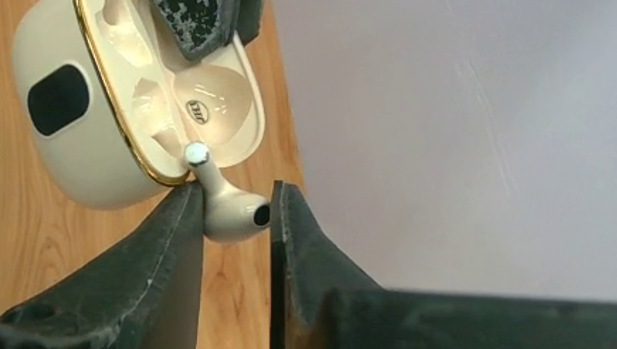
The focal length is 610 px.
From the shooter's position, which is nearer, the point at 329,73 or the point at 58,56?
the point at 58,56

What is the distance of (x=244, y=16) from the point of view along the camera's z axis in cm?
15.1

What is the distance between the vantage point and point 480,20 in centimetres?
62.3

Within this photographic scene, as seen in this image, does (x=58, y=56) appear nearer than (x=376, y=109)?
Yes

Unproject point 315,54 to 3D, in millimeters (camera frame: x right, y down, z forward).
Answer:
(8, -151, 757)

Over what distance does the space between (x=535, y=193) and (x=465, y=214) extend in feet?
0.228

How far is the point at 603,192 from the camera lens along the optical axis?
539 mm

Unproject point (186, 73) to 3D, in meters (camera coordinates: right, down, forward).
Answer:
(-0.030, -0.025, 0.147)

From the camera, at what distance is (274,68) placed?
2.544 ft

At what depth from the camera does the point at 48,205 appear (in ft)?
1.579

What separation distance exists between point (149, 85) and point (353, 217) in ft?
1.885

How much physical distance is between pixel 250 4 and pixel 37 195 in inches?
15.30

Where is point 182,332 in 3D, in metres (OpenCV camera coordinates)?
(-0.021, 0.026, 0.101)

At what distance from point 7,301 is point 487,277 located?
41.9 cm

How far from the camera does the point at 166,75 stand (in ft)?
0.471

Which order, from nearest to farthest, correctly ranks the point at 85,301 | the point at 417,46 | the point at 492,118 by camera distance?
1. the point at 85,301
2. the point at 492,118
3. the point at 417,46

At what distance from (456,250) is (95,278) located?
1.841 ft

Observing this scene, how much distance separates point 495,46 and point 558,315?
614 mm

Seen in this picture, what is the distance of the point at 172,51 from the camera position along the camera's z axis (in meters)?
0.148

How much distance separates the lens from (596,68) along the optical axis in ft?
1.802

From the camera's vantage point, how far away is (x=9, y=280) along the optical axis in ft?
1.440

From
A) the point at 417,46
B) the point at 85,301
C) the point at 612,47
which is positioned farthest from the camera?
the point at 417,46

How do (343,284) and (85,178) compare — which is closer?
(343,284)
